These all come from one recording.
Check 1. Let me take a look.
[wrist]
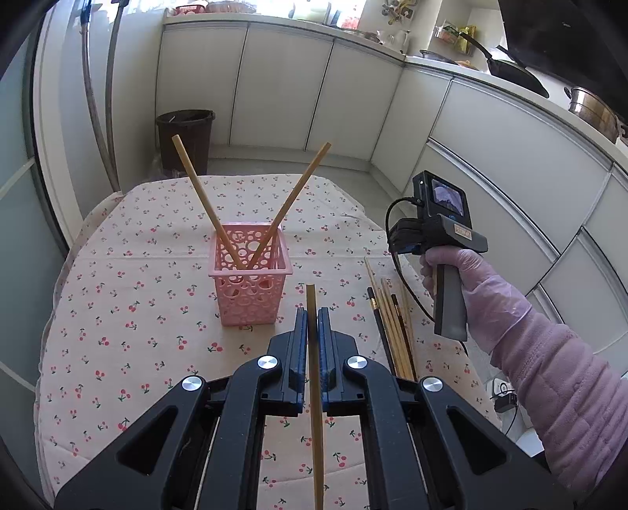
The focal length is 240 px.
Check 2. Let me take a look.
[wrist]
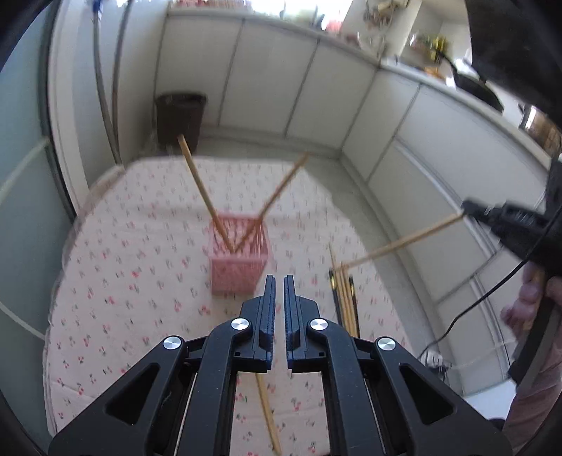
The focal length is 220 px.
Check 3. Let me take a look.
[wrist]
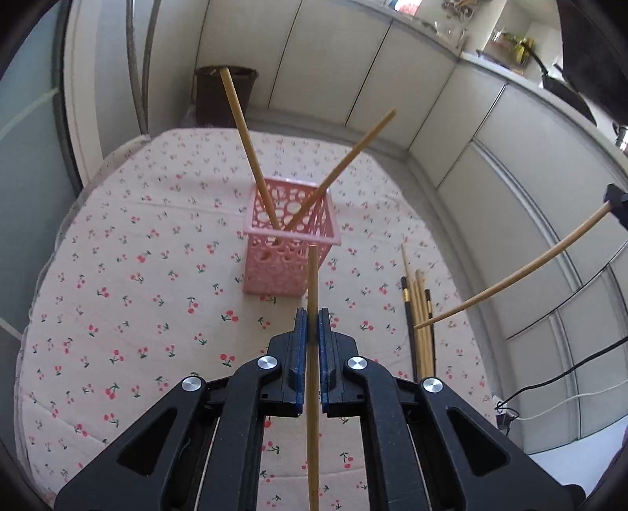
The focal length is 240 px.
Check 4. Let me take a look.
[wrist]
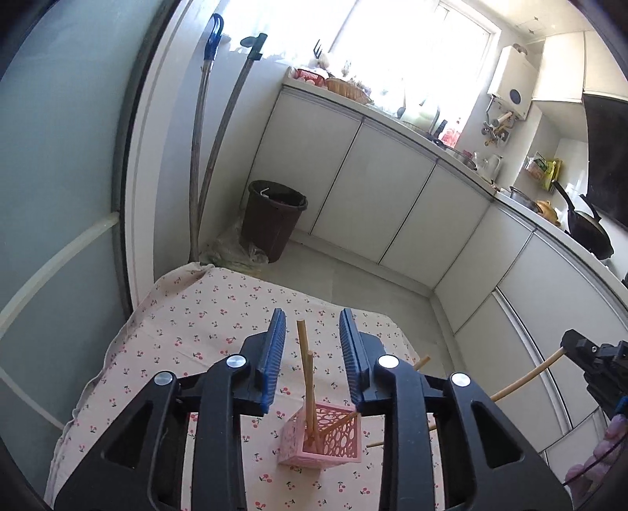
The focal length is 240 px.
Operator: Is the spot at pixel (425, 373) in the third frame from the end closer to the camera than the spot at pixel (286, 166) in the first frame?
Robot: Yes.
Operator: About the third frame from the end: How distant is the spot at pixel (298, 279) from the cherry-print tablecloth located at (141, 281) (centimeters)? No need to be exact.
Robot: 26 cm.
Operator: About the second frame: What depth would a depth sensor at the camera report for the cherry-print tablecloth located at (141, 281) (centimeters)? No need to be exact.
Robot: 28 cm.
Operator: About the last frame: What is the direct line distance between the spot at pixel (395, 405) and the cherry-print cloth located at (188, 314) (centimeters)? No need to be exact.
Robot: 43 cm.
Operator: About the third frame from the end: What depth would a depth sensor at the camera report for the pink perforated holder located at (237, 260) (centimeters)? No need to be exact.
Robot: 24 cm.
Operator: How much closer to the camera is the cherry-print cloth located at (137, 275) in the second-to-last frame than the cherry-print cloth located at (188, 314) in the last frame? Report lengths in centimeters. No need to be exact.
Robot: 18 cm.
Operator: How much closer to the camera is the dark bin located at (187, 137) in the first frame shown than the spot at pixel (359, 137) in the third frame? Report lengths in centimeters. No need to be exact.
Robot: 44 cm.
